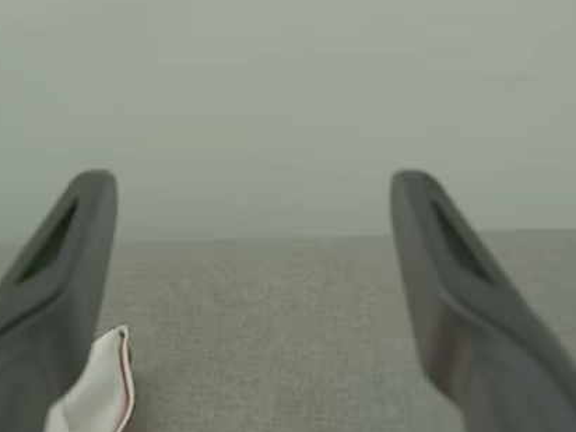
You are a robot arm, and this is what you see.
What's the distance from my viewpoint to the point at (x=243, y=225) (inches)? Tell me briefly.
Roughly 27.4 inches.
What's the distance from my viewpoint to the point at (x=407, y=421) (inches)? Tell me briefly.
Roughly 13.0 inches.
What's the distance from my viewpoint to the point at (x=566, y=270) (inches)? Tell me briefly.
Roughly 17.9 inches.
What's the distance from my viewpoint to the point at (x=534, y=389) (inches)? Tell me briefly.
Roughly 2.9 inches.
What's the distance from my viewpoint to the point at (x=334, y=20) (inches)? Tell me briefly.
Roughly 23.9 inches.
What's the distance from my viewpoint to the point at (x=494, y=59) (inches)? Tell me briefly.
Roughly 24.4 inches.
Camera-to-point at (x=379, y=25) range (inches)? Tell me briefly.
Its depth is about 23.9 inches.
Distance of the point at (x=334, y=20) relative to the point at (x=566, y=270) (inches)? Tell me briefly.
roughly 11.5 inches
